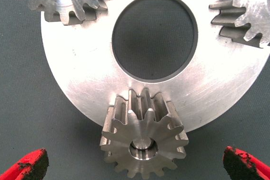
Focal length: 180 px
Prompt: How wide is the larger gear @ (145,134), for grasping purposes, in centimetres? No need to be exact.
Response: 5

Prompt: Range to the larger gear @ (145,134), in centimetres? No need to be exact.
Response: 10

